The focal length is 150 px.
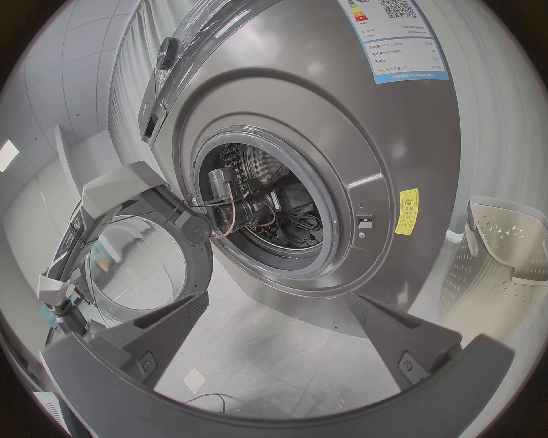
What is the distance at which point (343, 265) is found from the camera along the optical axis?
21.7 centimetres

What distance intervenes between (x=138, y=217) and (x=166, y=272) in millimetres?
169

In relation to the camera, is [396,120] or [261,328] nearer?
[396,120]

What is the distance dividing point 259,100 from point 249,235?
0.344 meters

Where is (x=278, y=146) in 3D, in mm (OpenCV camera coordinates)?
(5, -82, 160)

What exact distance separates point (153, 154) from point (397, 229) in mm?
561

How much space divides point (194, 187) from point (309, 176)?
0.892 ft

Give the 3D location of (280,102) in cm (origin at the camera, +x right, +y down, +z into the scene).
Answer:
(0.6, -12.0, 12.8)

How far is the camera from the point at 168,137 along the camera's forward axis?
250mm

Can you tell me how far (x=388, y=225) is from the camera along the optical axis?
0.460 ft

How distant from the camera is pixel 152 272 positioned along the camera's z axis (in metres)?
0.329

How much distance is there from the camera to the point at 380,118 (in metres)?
0.091

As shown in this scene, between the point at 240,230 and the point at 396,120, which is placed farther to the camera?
the point at 240,230

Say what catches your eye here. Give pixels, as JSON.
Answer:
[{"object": "basket", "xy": [502, 268]}]

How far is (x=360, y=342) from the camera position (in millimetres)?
344

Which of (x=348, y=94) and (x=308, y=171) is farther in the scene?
(x=308, y=171)

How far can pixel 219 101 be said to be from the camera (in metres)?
0.158

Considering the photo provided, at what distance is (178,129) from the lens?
0.737ft
